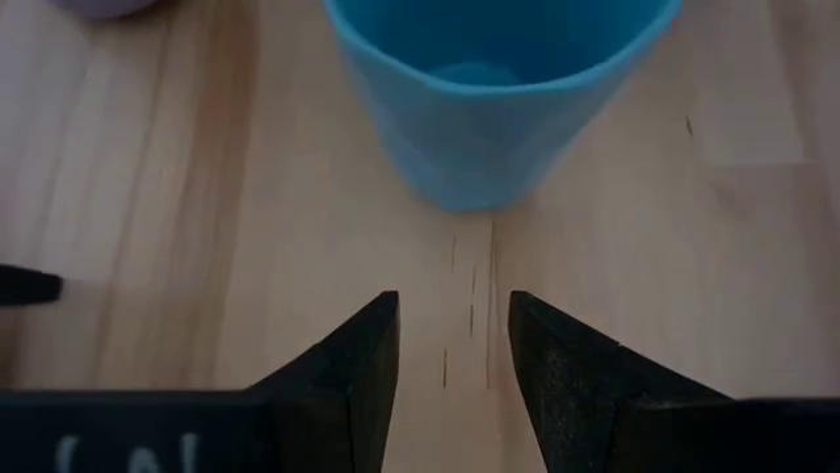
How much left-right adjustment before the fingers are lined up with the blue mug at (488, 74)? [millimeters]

Right: 19 millimeters

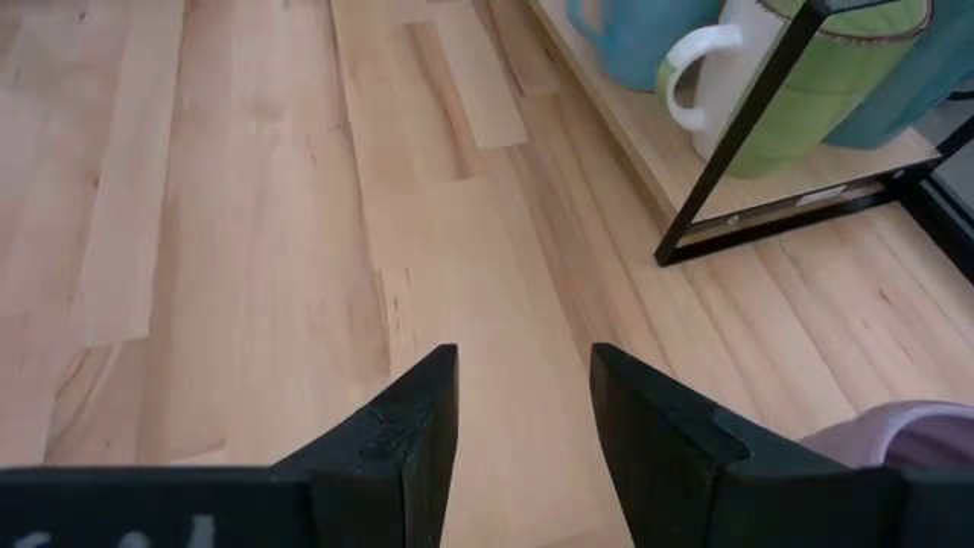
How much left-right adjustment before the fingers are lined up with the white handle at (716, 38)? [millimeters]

Right: 108 millimeters

